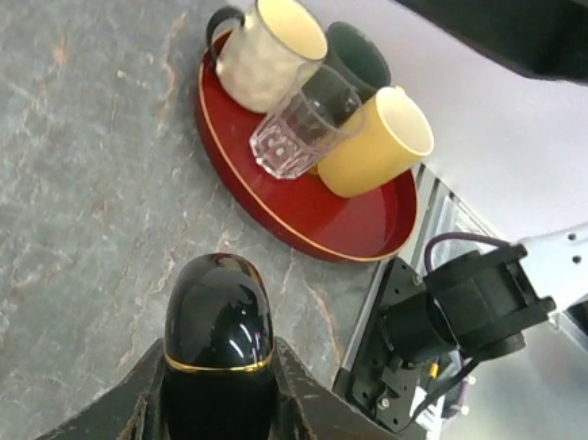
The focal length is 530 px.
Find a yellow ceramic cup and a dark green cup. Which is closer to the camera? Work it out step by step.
Yellow ceramic cup: at (396, 138), depth ≈ 49.8 cm
Dark green cup: at (353, 57), depth ≈ 57.1 cm
Depths: 49.8 < 57.1
Closer: yellow ceramic cup
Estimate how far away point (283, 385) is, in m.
0.11
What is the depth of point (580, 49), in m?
0.18
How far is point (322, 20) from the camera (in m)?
0.65
